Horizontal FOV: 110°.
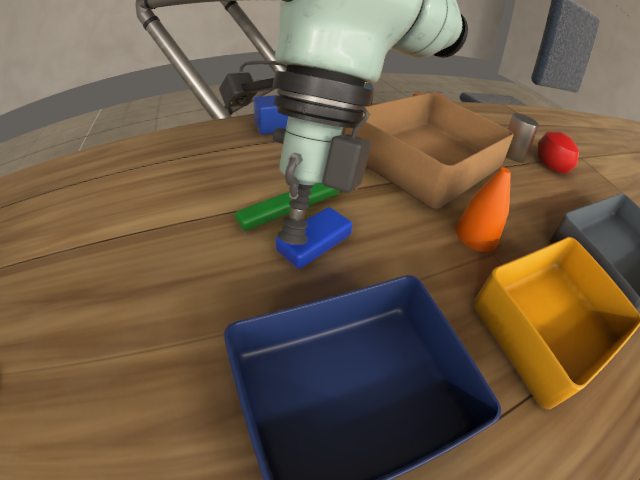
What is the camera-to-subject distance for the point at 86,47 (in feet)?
9.240

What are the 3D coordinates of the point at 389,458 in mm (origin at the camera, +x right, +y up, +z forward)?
(44, -138, 176)

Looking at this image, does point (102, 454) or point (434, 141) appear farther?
point (434, 141)

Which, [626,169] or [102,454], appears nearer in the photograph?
[102,454]

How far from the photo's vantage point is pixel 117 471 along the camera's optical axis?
15.3 cm

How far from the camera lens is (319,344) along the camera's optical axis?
23.5 centimetres

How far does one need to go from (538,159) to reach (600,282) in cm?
32.7

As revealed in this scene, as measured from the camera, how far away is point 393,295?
9.52 inches

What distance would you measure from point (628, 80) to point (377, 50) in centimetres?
434.0

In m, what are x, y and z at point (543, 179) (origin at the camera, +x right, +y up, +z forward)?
(0.357, 0.097, 0.443)

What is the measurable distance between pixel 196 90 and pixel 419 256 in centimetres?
87.8

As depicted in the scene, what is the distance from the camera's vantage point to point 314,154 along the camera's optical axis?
0.220 metres

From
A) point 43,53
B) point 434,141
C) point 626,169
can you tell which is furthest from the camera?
point 43,53

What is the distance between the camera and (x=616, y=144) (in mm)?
663

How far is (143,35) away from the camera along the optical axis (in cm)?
304.9

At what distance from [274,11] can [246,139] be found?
4053 mm

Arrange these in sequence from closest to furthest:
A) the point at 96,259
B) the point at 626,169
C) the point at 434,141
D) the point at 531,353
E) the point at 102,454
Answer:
the point at 102,454 → the point at 531,353 → the point at 96,259 → the point at 434,141 → the point at 626,169

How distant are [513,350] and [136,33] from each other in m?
4.425

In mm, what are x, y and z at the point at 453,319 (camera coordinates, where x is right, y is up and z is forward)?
(112, -67, 258)

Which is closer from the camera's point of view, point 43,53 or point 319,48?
point 319,48

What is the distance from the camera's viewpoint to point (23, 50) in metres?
2.401

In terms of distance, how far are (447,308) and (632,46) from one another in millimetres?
4378

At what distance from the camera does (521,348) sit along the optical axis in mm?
212
